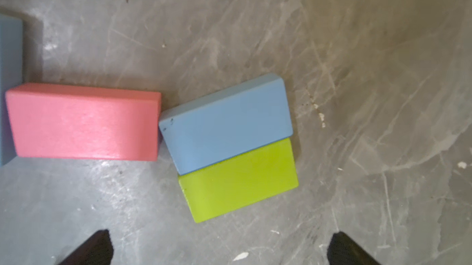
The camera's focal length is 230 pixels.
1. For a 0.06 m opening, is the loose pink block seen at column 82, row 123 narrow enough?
Yes
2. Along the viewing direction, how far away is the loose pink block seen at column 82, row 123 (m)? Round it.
0.10 m
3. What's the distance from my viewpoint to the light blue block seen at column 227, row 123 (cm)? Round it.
11 cm
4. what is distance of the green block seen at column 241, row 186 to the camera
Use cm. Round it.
12 cm
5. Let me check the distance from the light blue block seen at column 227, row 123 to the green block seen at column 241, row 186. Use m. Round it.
0.04 m
